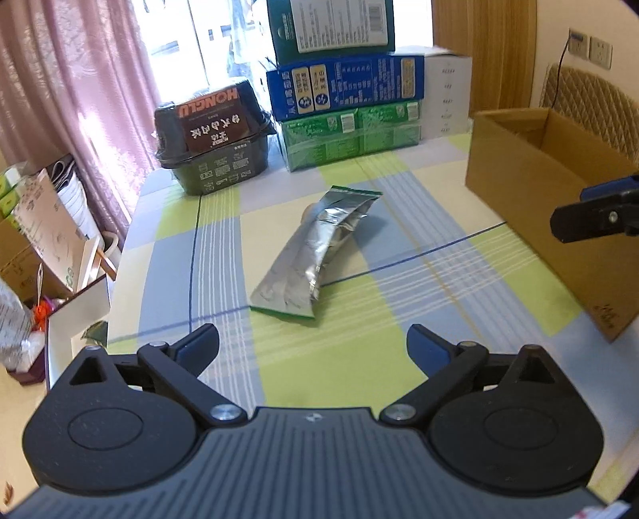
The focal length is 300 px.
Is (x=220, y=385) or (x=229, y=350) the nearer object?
(x=220, y=385)

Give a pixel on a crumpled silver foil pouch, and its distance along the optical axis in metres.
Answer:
(317,249), 0.295 metres

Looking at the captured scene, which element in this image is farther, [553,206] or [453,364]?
[553,206]

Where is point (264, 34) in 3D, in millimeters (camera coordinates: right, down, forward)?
(-78, -352, 379)

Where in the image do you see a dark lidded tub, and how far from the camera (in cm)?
[213, 135], 41.9 cm

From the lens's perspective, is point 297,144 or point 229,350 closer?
point 229,350

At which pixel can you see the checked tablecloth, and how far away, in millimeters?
(359, 359), 265 millimeters

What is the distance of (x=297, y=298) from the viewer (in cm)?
28.4

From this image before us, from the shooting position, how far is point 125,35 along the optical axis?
0.83 m

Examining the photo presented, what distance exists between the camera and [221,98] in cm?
39.6

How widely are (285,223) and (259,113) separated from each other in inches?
7.86

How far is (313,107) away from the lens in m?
0.44

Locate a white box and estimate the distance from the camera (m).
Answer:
(447, 95), 0.488 m

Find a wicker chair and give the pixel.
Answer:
(590, 104)

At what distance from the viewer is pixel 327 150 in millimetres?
491

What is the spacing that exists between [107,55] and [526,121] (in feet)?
5.00

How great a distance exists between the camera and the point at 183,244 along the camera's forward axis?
411 millimetres

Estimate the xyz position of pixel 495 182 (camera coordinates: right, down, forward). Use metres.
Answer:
(0.256, -0.101, 0.355)

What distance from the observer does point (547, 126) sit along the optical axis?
38.0cm

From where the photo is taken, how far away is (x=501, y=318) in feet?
0.87

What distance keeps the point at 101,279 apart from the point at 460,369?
801 mm

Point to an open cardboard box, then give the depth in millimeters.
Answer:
(550, 199), 262 millimeters

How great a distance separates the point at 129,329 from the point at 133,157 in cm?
128.1
